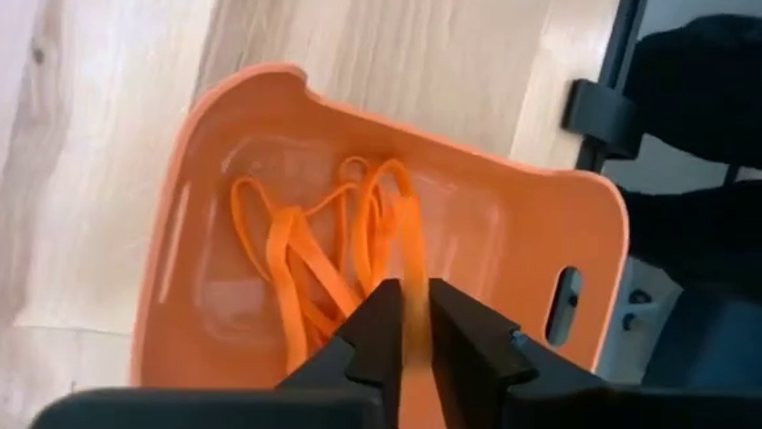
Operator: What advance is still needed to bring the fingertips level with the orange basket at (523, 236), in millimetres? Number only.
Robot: 81
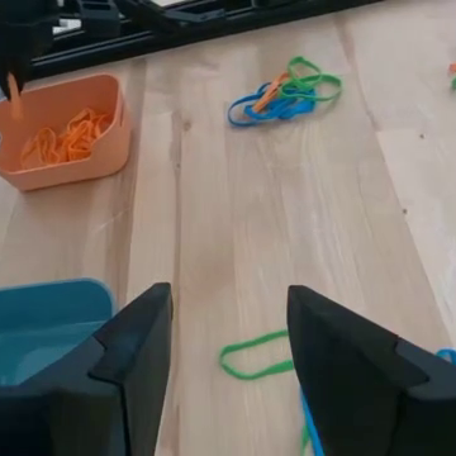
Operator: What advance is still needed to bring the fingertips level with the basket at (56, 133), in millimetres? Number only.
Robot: 386
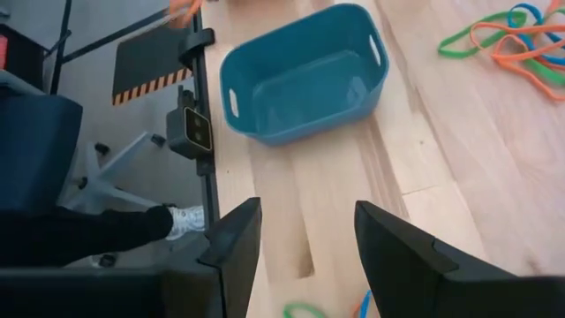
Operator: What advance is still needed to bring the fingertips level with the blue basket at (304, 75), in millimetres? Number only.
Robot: 244
